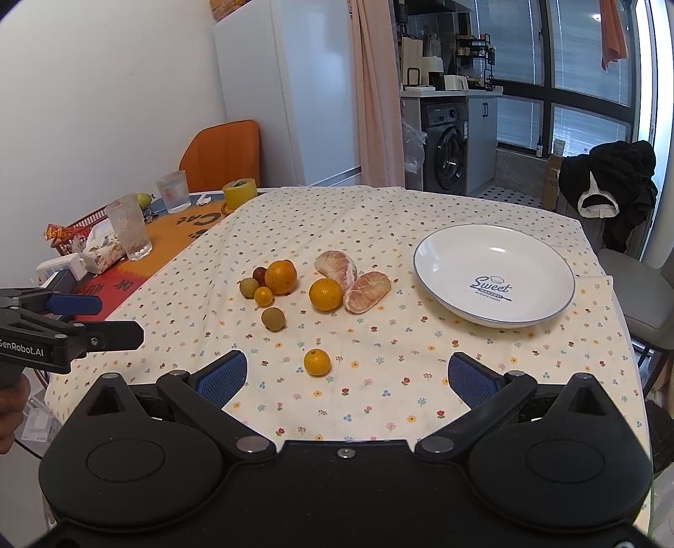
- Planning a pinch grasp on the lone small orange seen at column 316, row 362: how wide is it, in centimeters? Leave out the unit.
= 2.6
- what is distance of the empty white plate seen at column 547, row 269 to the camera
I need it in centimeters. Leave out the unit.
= 35.3
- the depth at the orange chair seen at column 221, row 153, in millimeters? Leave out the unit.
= 1232
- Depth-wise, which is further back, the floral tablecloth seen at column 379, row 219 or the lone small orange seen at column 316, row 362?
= floral tablecloth
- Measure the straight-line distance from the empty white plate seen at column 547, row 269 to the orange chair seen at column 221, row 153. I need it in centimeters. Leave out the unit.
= 131.8
